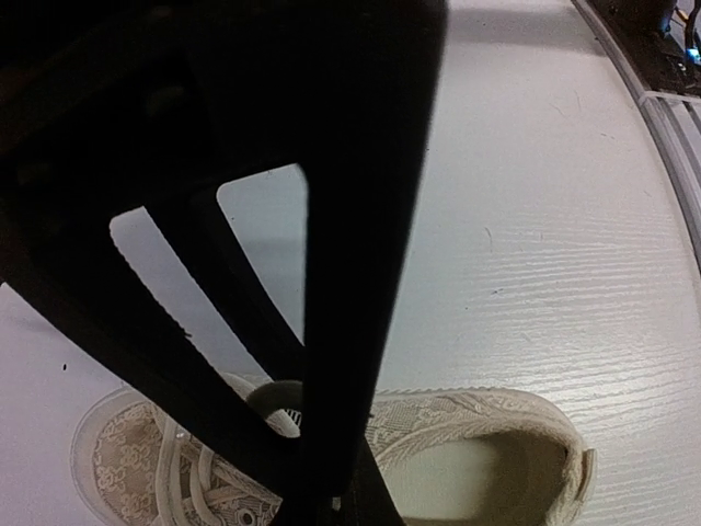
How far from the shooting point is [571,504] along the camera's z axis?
0.073 metres

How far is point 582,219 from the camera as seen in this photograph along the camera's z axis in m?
0.193

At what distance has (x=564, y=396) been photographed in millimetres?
156

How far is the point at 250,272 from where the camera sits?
90 mm

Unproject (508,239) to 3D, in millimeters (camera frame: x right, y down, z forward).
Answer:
(96, -9, 199)

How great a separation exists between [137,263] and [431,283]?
0.204 m

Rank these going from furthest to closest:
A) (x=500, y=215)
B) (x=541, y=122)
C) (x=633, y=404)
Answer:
(x=541, y=122), (x=500, y=215), (x=633, y=404)

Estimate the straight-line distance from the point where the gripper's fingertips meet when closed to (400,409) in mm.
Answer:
35

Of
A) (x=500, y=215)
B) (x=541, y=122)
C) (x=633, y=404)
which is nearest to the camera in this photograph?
(x=633, y=404)

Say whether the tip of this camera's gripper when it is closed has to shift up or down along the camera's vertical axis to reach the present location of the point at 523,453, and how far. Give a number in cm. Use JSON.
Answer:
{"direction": "down", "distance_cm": 2.4}

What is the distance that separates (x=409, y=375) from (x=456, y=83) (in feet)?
0.709

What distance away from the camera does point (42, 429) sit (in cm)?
20.3

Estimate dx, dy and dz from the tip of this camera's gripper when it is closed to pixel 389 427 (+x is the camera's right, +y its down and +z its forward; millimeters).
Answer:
(15, 4, 19)

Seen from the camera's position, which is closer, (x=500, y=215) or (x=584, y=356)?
(x=584, y=356)

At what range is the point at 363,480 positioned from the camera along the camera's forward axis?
0.068 m

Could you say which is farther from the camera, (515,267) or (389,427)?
(515,267)

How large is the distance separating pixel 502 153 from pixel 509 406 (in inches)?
6.67

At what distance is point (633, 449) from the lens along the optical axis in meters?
0.134

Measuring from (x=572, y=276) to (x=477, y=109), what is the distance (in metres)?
0.137

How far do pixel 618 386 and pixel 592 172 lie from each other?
0.137m

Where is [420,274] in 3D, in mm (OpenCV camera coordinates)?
(43, 10, 201)

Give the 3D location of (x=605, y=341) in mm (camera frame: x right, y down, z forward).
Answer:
(141, 46, 162)

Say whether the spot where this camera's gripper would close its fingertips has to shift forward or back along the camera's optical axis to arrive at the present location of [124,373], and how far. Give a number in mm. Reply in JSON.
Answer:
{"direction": "back", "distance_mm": 42}

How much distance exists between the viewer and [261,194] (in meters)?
0.247

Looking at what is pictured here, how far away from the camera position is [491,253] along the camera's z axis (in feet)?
0.648

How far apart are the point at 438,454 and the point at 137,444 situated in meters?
0.140
